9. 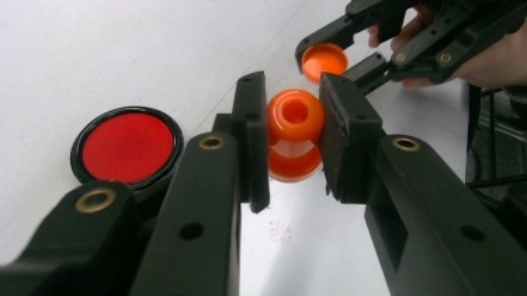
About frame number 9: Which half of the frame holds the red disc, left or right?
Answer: left
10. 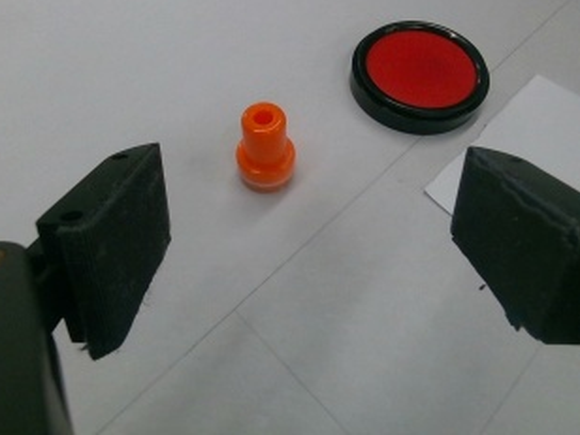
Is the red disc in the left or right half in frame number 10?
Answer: right
